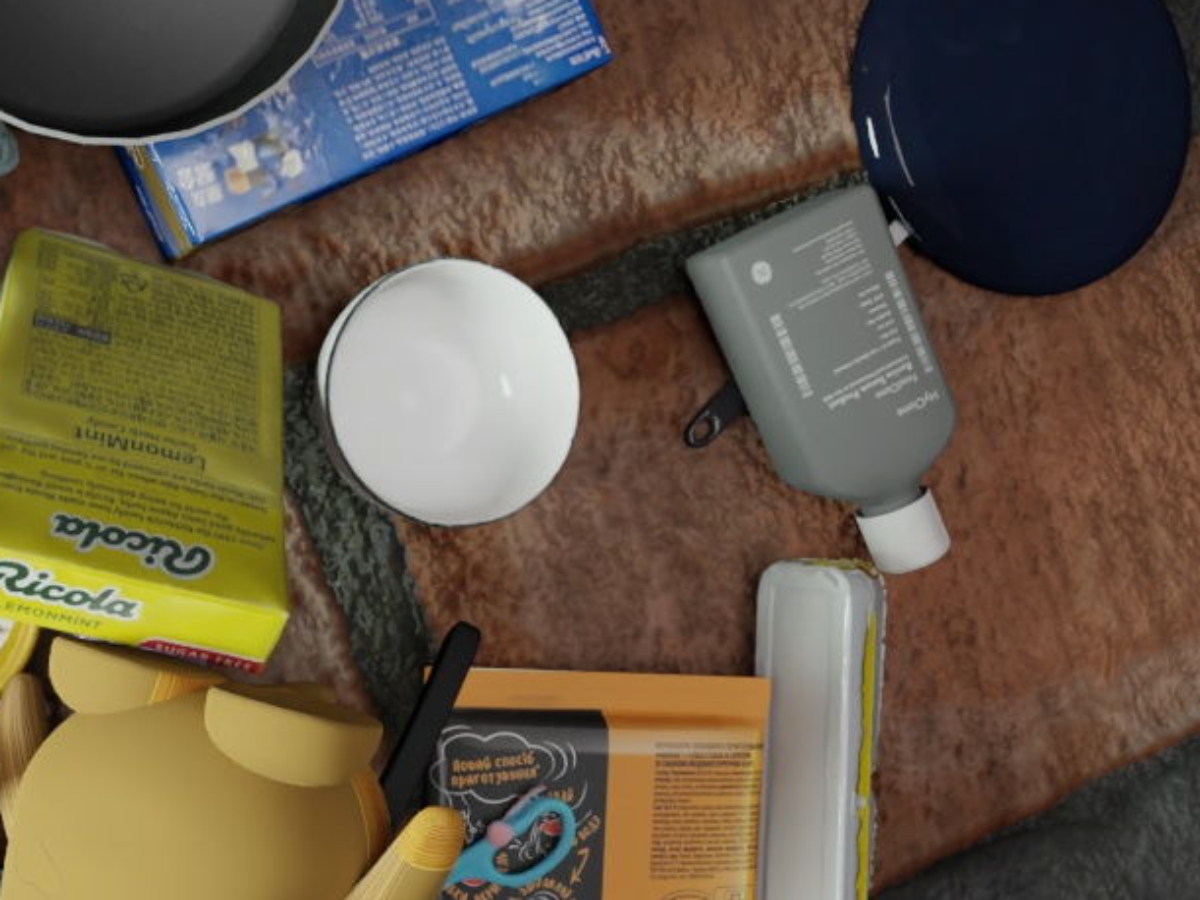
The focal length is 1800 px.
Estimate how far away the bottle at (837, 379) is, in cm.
83.7
